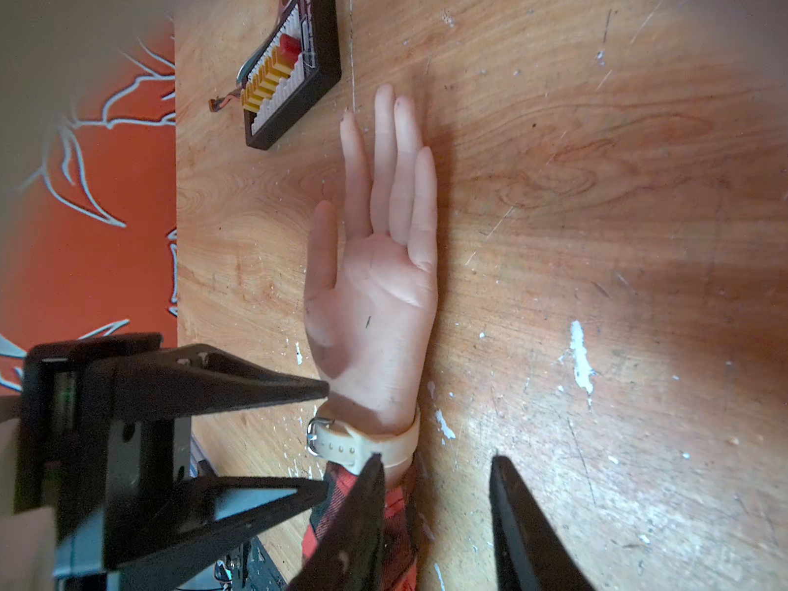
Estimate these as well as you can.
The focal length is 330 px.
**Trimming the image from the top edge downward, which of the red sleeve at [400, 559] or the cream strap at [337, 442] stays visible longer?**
the red sleeve

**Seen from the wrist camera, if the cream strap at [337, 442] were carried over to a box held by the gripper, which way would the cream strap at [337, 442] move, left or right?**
right

